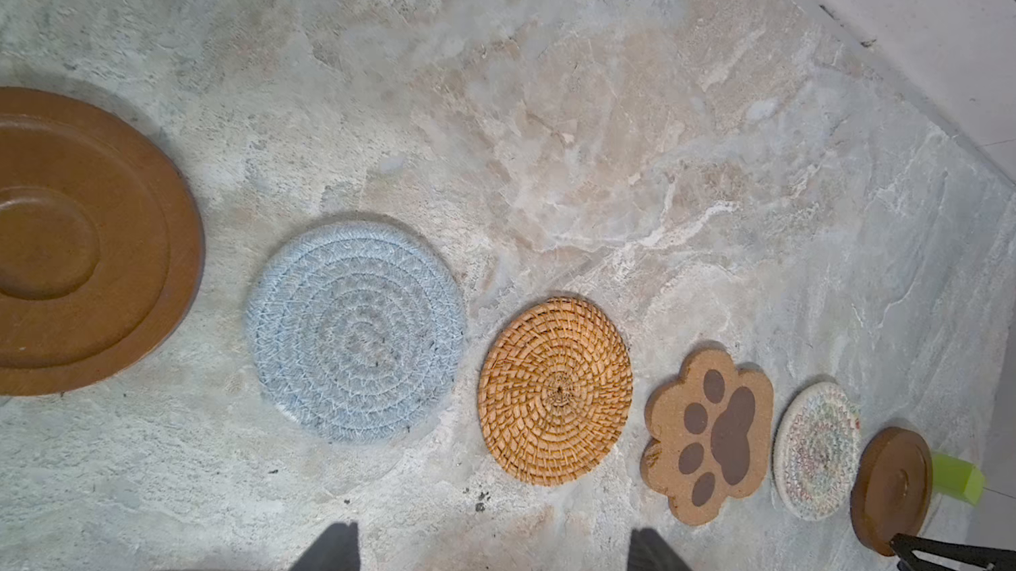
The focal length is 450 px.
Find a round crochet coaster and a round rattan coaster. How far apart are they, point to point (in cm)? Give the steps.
Round crochet coaster: pixel (356, 298), depth ≈ 22.4 cm
Round rattan coaster: pixel (554, 396), depth ≈ 27.1 cm
Difference in the image plane ≈ 11.8 cm
Depth difference = 27.1 - 22.4 = 4.7 cm
Distance = √(difference in the image plane² + depth difference²) = √(11.8² + 4.7²) = 12.7 cm
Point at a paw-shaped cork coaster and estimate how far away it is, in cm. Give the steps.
Position in the image: (707, 413)
Opposite edges: (700, 523), (714, 348)
Size in pixels = √((714 - 700)² + (523 - 348)²) = 176 px
True size ≈ 11.7 cm
Distance from the camera = focal length · true size / size in pixels = 450 · 11.7 / 176 = 29.9 cm
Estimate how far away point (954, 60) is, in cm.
39.4
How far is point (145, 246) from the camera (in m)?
0.19
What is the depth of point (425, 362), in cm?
23.9
